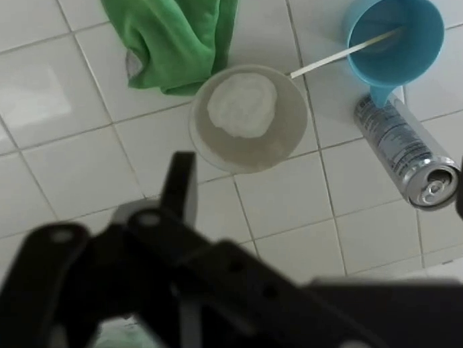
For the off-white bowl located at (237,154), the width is 5 in.
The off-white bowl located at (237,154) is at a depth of 22 in.
